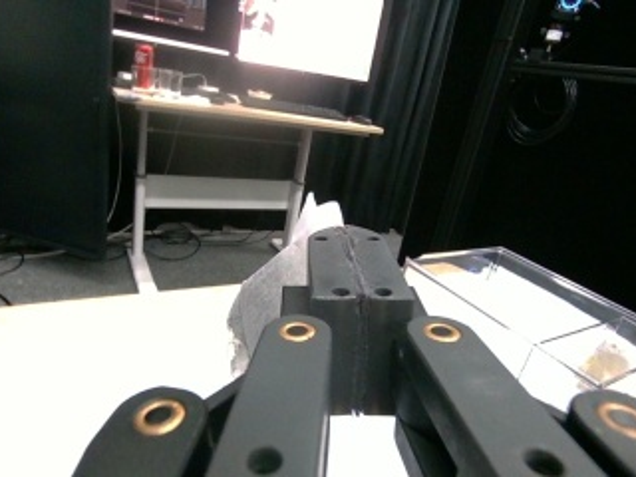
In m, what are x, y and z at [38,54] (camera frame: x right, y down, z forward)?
(-0.902, -0.594, 1.346)

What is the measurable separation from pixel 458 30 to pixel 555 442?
1537mm

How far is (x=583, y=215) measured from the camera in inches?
52.41

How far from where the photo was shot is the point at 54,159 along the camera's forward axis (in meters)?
1.47

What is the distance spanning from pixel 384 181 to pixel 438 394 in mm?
2598

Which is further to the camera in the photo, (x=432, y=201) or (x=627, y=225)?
(x=432, y=201)

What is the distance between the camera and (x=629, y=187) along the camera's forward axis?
1.23 metres

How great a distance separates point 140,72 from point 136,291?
788 millimetres

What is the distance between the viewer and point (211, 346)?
416mm

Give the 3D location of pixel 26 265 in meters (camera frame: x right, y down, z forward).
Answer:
(-1.133, 0.104, 1.621)

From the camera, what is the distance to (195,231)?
2.21m

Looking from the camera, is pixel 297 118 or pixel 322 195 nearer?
pixel 297 118

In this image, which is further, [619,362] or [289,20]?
[289,20]

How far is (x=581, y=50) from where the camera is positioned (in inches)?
52.13

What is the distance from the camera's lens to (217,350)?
1.358 feet

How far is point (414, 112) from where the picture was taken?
8.121 ft

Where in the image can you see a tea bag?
(281,277)

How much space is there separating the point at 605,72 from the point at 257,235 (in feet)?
5.39
